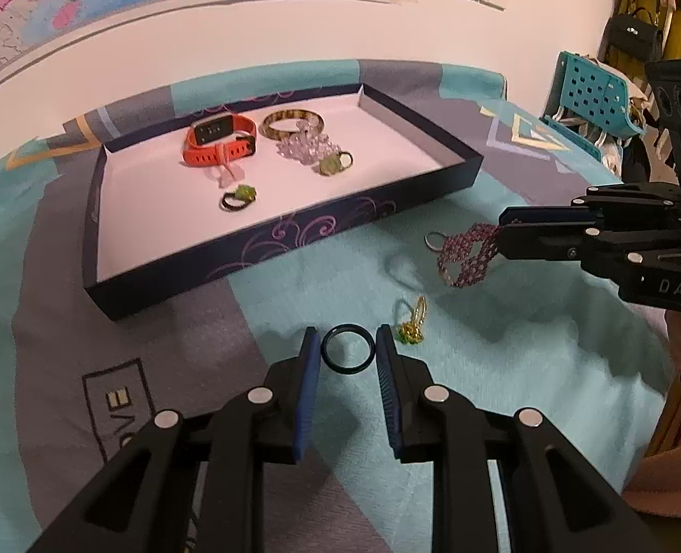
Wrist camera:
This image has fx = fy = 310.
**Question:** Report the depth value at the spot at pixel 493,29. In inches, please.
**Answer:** Roughly 16.2 inches.

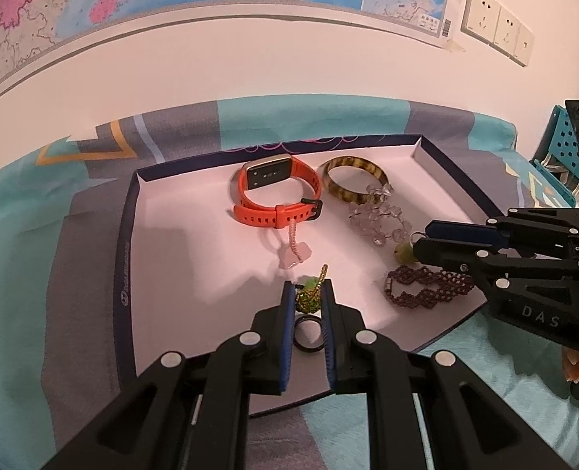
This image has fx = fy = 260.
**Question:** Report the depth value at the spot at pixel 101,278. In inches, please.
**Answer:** Roughly 5.9 inches.

